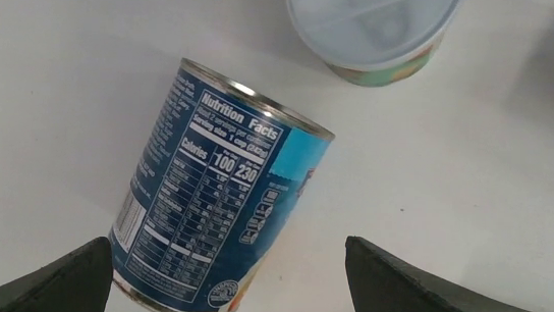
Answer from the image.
**Taking x to grow rightward, would the offset dx = x_centre - x_object for the light blue lid be positive or negative?**
Negative.

**In a 1x2 grid whose cells are indexed by increasing x, which cell contains the light blue lid, column 0 or column 1?**
Column 1.

